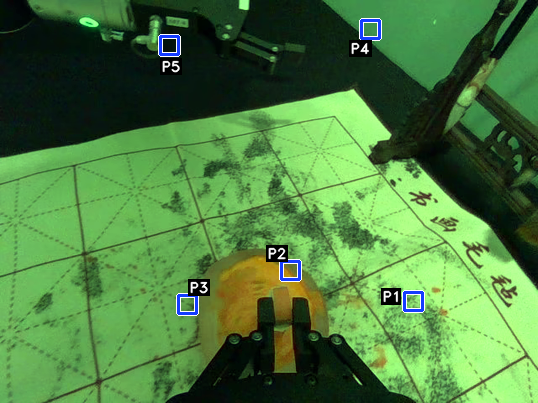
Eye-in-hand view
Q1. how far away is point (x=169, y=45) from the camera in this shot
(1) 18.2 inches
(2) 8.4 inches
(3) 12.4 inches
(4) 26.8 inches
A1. 1

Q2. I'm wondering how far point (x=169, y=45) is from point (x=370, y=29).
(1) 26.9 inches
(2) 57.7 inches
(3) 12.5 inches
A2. 3

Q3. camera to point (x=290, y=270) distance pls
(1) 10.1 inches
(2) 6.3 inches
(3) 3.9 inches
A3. 1

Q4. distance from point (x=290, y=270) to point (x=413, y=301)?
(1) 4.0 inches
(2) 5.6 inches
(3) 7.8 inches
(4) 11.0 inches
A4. 1

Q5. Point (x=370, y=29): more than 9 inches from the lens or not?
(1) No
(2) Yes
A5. 2

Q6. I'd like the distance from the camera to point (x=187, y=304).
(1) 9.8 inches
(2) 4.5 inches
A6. 1

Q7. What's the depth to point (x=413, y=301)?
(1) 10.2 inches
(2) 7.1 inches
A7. 1

